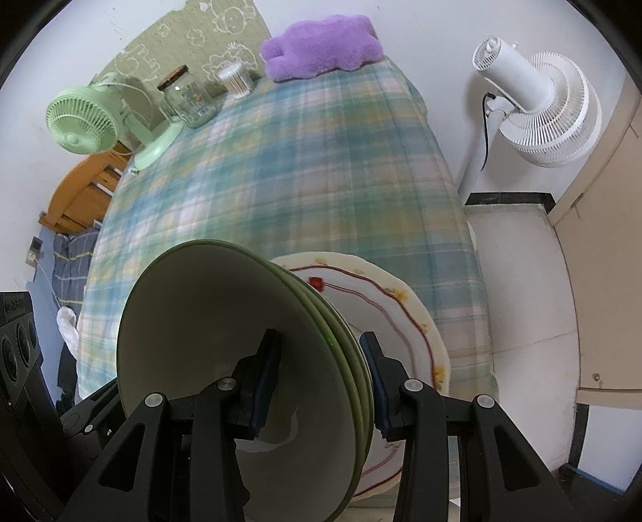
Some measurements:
### Depth reading at the point at (417, 325)?
A: 2.1 in B: 3.5 in C: 5.9 in
C

### Depth reading at the point at (228, 343)?
A: 5.0 in B: 3.0 in C: 8.5 in
A

### Depth reading at the patterned plate at (384, 304)?
A: 1.9 in B: 6.3 in C: 3.5 in D: 11.6 in
B

### Depth reading at the desk at (289, 169)?
A: 11.5 in B: 52.0 in C: 24.5 in
A

### Depth reading at the point at (196, 216)?
A: 8.9 in B: 12.4 in
B

### Depth reading at the point at (262, 186)?
A: 56.0 in B: 11.7 in C: 19.7 in D: 33.2 in
B

### Of the point at (197, 198) and the point at (478, 388), which is a longer way from the camera?
A: the point at (197, 198) B: the point at (478, 388)
A

### the depth at the point at (425, 268)?
A: 4.1 in B: 8.3 in
B

